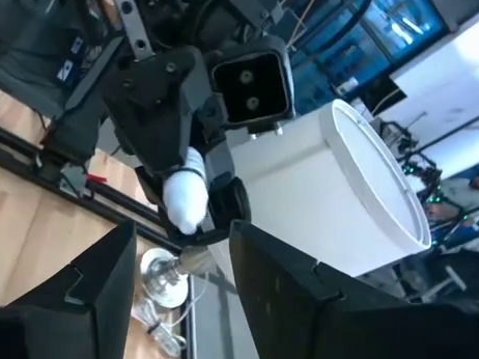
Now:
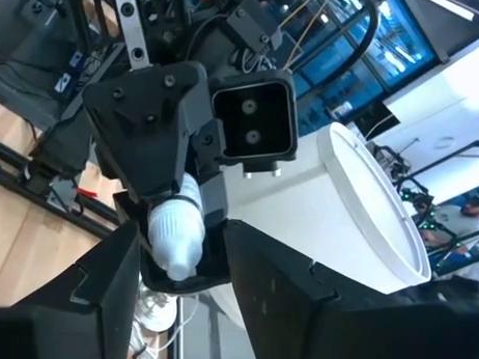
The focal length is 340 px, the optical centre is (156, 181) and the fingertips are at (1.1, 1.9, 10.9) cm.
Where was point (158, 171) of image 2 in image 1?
[166, 149]
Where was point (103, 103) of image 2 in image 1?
[116, 93]
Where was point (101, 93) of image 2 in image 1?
[113, 85]
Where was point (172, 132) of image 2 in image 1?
[176, 112]
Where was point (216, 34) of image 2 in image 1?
[219, 11]
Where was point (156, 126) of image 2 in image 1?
[163, 107]
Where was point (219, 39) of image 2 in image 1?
[222, 16]
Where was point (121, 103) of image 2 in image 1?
[132, 91]
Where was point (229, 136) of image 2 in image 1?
[231, 105]
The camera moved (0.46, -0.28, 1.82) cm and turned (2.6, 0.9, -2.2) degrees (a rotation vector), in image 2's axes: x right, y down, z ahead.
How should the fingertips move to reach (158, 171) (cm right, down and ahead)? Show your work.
Same point in image 1: (166, 149)
Lens distortion: small
Without the rotation = (166, 149) rotated by (-2.6, -0.9, 2.2) degrees = (162, 165)
Disparity in y = 165 − 171 = -6 px, too small to triangulate
Depth ≈ 12.6 cm
Right of the camera = (x − centre x) × depth / focal length = (158 − 156) × 12.6 / 340 = 0.1 cm
Down from the camera = (y − centre y) × depth / focal length = (171 − 181) × 12.6 / 340 = -0.4 cm
Offset = (right, down, depth) − fingertips = (0.1, -0.4, 12.6) − (1.1, 1.9, 10.9) = (-1.0, -2.3, 1.7) cm
If I closed now, would that point be between the fingertips? no
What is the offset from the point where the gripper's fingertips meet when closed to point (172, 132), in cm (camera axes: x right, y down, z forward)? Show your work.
Same point in image 1: (176, 112)
Lens distortion: small
Without the rotation = (176, 112) rotated by (-2.6, -0.9, 2.2) degrees = (173, 129)
Disparity in y = 129 − 132 = -3 px, too small to triangulate
Depth ≈ 14.0 cm
Right of the camera = (x − centre x) × depth / focal length = (172 − 156) × 14.0 / 340 = 0.7 cm
Down from the camera = (y − centre y) × depth / focal length = (132 − 181) × 14.0 / 340 = -2.0 cm
Offset = (right, down, depth) − fingertips = (0.7, -2.0, 14.0) − (1.1, 1.9, 10.9) = (-0.4, -3.9, 3.1) cm
If I closed now, would that point be between the fingertips? no
